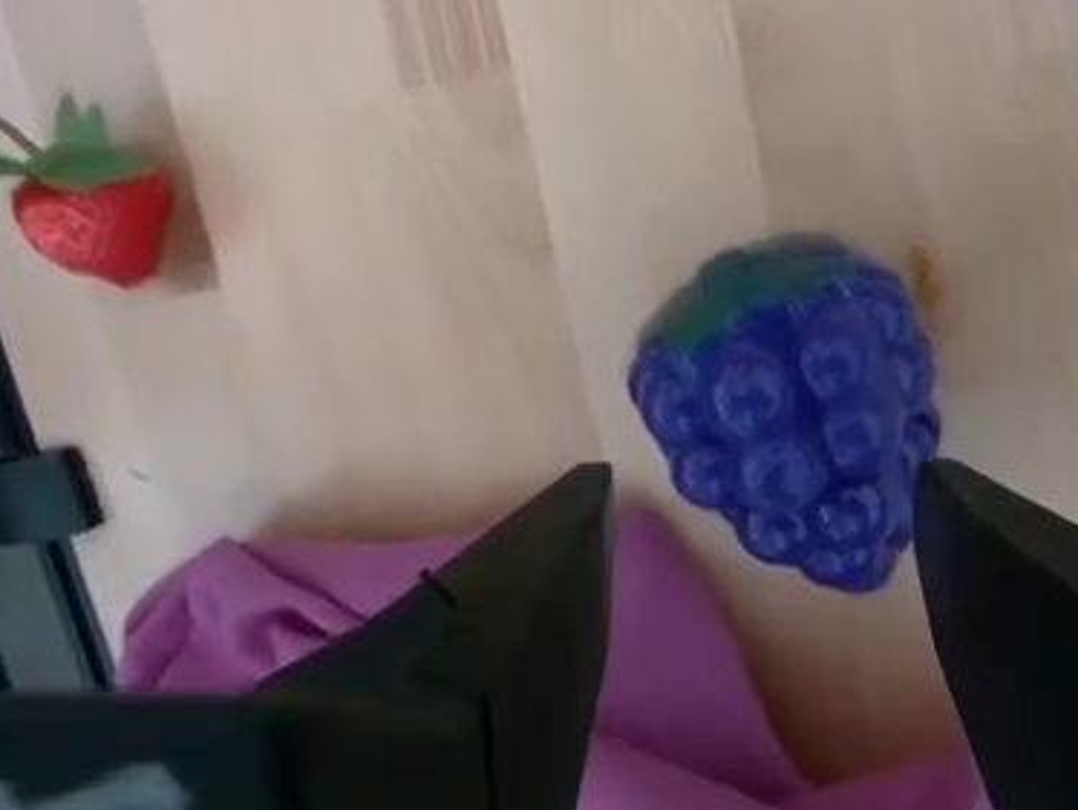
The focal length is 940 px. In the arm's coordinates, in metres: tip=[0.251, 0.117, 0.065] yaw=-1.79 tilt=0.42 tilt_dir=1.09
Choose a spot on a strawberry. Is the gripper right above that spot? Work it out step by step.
Strawberry: at (96, 200)
Spot straight below the gripper: (830, 417)
Offset right in the picture ≈ -0.172 m
Offset up in the picture ≈ 0.024 m
Picture right, in the arm's axes = (cos(yaw), sin(yaw)) = (cos(-1.79), sin(-1.79)) = (-0.217, -0.976)
Picture up, in the arm's axes = (-sin(yaw), cos(yaw)) = (0.976, -0.217)
Move = offset right · picture right + offset up · picture up = -0.172 · (-0.217, -0.976) + 0.024 · (0.976, -0.217) = (0.061, 0.163) m
New position = tip + move = (0.251, 0.117) + (0.061, 0.163) = (0.312, 0.280) m
Distance to move = √(0.061² + 0.163²) = 0.174 m
Lined up (within 0.02 m)? 0.174 ≥ 0.02, so no
